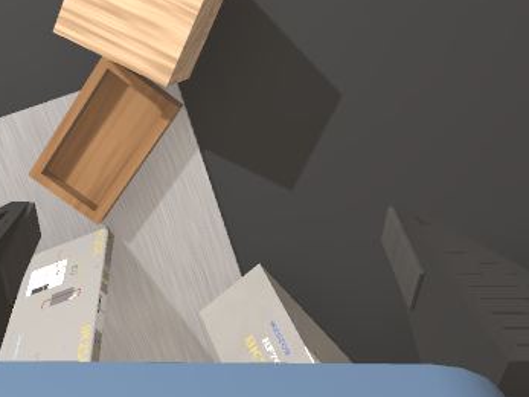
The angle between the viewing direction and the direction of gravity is 16°.
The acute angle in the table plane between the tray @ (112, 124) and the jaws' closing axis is 55°.
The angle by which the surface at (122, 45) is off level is 0°.
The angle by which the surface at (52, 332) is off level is 63°.
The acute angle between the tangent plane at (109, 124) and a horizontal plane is 0°.
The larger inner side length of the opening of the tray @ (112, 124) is 6 centimetres.
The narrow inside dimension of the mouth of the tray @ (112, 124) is 3 centimetres.
